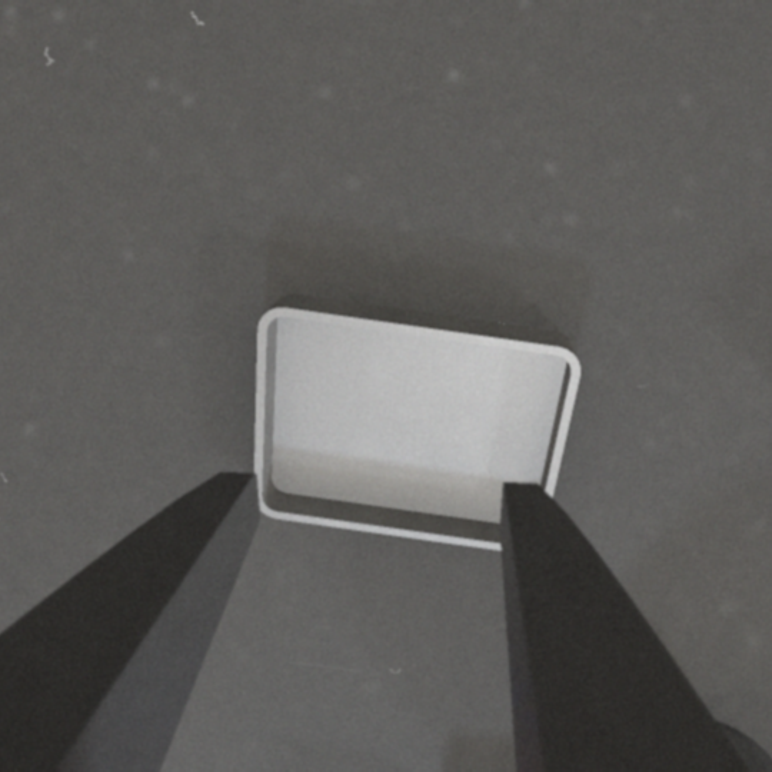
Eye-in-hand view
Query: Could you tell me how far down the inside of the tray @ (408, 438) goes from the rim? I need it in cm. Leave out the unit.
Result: 1.0
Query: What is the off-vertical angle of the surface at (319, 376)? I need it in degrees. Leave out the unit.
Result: 90
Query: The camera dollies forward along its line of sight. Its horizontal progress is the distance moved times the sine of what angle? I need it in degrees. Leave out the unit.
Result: 25
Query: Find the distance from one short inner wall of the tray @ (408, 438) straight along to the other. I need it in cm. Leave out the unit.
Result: 7.6
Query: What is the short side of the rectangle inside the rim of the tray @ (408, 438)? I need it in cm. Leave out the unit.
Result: 5.8
